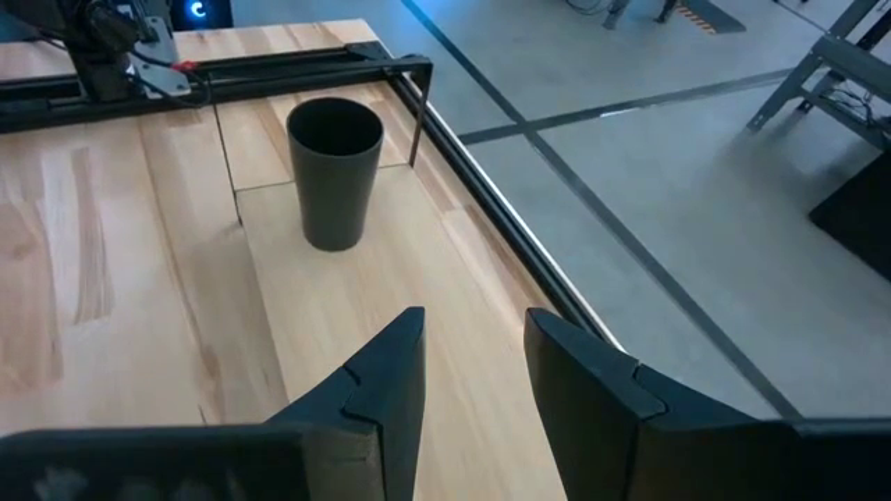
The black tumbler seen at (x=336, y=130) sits 15.8 in from the camera.
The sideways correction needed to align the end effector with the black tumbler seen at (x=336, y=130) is 4.2 in left.
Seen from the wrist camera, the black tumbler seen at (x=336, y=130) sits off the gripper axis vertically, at 0.5 in up.
